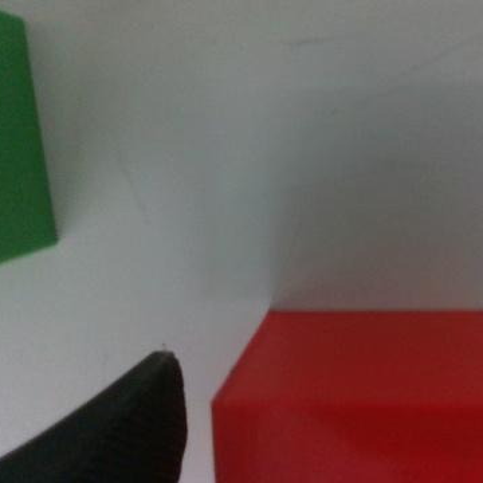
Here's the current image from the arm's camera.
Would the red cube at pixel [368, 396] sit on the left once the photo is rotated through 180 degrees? Yes
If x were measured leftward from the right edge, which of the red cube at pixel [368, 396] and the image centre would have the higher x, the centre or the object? The centre
